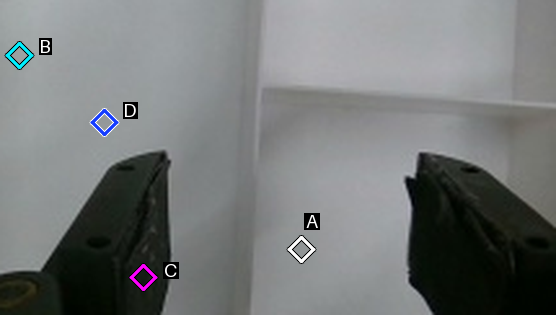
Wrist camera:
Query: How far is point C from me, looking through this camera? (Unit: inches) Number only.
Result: 3.2
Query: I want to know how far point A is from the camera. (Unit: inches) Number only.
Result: 5.9
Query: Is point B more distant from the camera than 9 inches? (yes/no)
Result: no
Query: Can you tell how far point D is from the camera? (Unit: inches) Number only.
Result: 5.6
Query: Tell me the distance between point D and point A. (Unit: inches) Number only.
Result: 2.4
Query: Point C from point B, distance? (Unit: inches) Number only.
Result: 3.4
